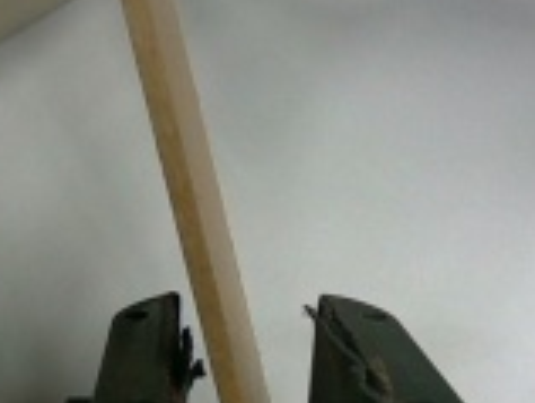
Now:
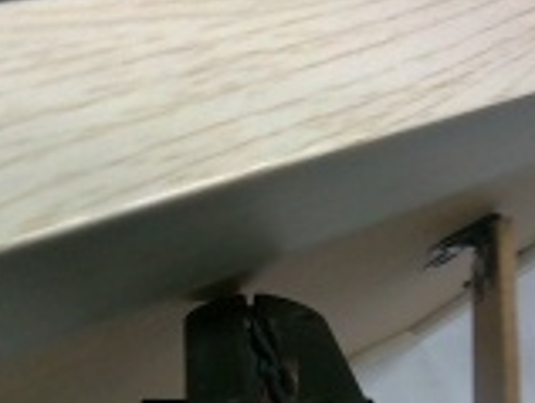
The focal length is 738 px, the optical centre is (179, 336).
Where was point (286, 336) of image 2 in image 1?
on the gripper
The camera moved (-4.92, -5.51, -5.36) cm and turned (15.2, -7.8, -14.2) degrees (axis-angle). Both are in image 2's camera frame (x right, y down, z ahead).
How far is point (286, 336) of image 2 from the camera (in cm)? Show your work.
Match in image 1: it moves with the camera, so can't triangulate
Estimated depth ≈ 9.4 cm
